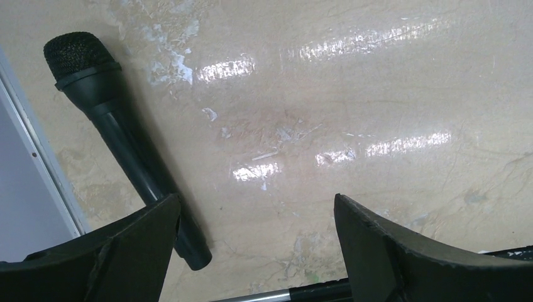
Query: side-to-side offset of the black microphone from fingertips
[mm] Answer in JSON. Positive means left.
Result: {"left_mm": 132}
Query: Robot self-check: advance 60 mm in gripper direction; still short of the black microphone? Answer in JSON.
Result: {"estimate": true}
